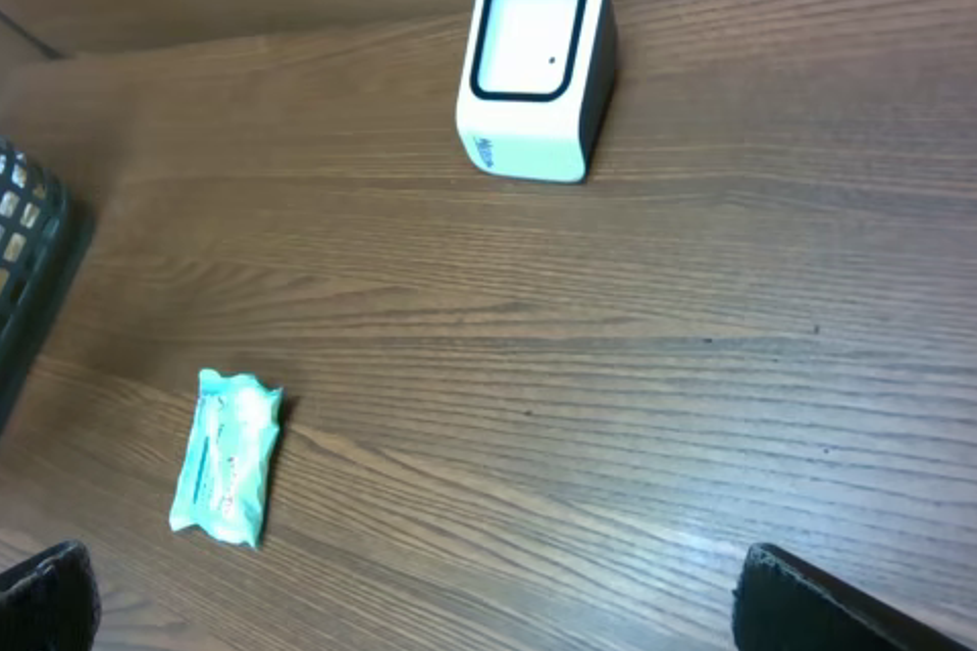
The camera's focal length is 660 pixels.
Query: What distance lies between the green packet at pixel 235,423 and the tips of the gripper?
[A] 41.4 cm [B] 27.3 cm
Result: A
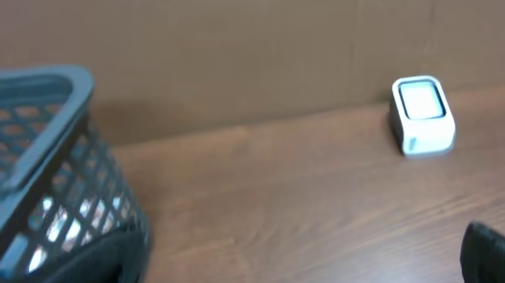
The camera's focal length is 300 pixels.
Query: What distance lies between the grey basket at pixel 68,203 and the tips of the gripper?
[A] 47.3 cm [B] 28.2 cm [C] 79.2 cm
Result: B
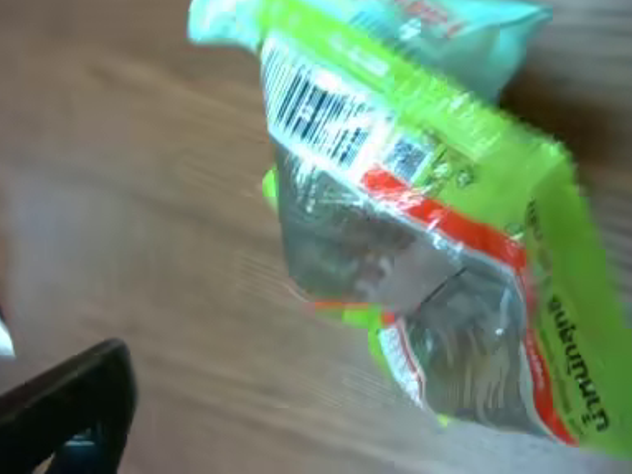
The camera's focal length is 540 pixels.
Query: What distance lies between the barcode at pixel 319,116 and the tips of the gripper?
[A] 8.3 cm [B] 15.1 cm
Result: A
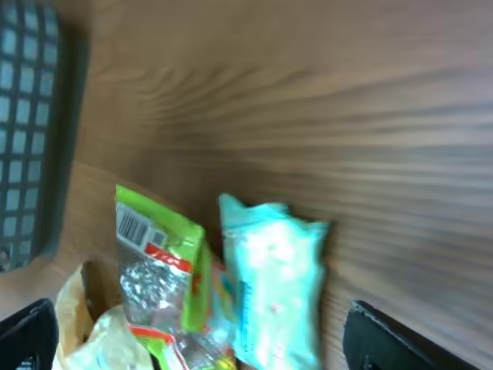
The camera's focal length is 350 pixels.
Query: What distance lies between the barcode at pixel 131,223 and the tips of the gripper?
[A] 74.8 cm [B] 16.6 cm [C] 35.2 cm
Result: B
